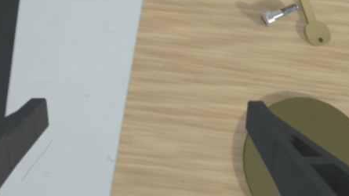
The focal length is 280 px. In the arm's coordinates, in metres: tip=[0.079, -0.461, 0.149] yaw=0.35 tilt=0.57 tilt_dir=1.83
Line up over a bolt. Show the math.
Bolt: pixel (270, 17)
Going straight down, the gripper lands at: (146, 126)
Offset right in the image ≈ 0.089 m
Offset up in the image ≈ 0.080 m
Image right, in the arm's axes = (cos(yaw), sin(yaw)) = (cos(0.35), sin(0.35)) = (0.939, 0.343)
Image up, in the arm's axes = (-sin(yaw), cos(yaw)) = (-0.343, 0.939)
Move = offset right × image right + offset up × image up = 0.089 × (0.939, 0.343) + 0.080 × (-0.343, 0.939) = (0.056, 0.106) m
Goal = tip + move = (0.079, -0.461) + (0.056, 0.106) = (0.135, -0.355) m
Length of the move = √(0.056² + 0.106²) = 0.120 m
Lined up already (within 0.02 m)? 0.120 ≥ 0.02, so no
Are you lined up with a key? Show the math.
Key: pixel (313, 25)
Going straight down, the gripper lands at: (146, 126)
Offset right in the image ≈ 0.127 m
Offset up in the image ≈ 0.079 m
Image right, in the arm's axes = (cos(yaw), sin(yaw)) = (cos(0.35), sin(0.35)) = (0.939, 0.343)
Image up, in the arm's axes = (-sin(yaw), cos(yaw)) = (-0.343, 0.939)
Move = offset right × image right + offset up × image up = 0.127 × (0.939, 0.343) + 0.079 × (-0.343, 0.939) = (0.092, 0.118) m
Goal = tip + move = (0.079, -0.461) + (0.092, 0.118) = (0.171, -0.343) m
Length of the move = √(0.092² + 0.118²) = 0.150 m
Lined up (within 0.02 m)? 0.150 ≥ 0.02, so no
